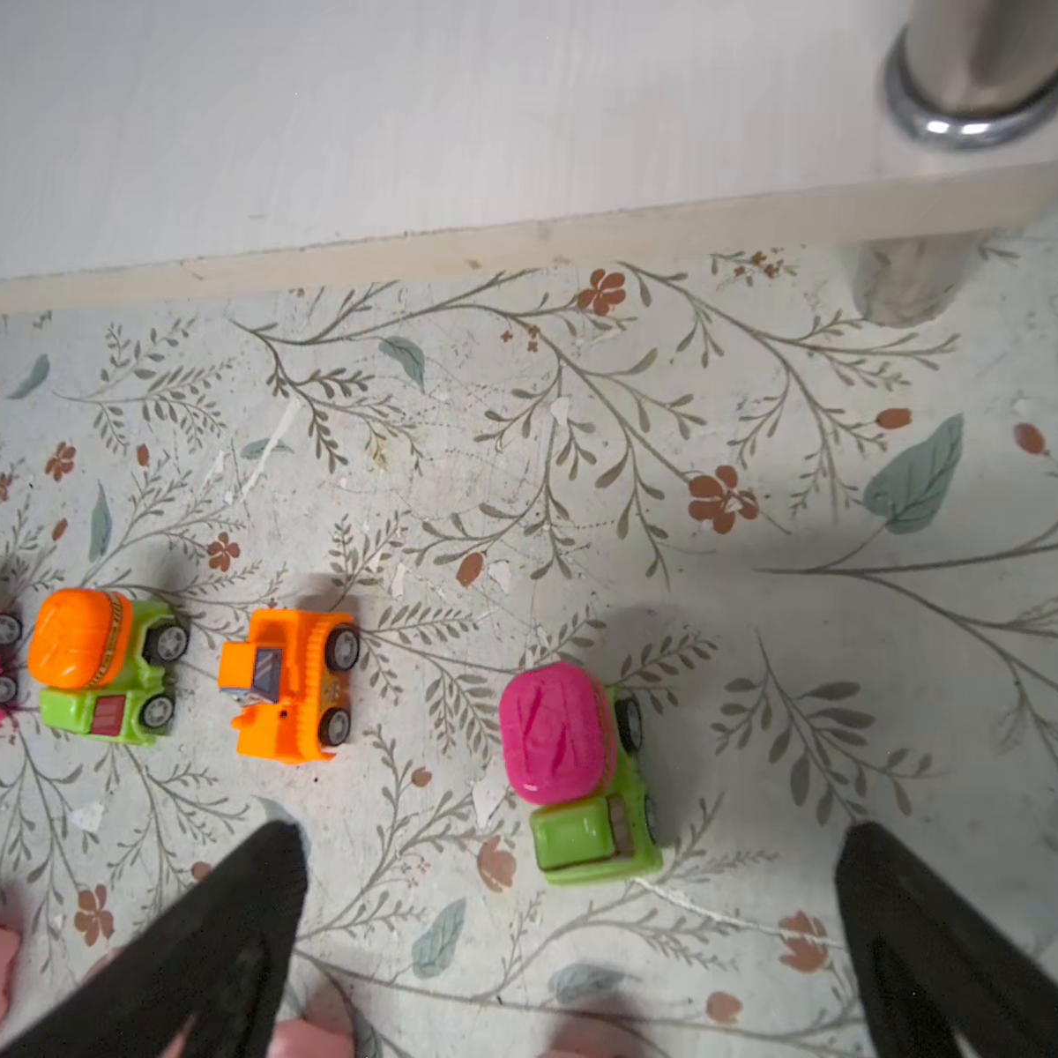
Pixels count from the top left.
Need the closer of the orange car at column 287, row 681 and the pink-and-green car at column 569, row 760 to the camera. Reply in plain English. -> The pink-and-green car, I think.
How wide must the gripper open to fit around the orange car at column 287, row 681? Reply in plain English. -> That'd be about 3.7 cm.
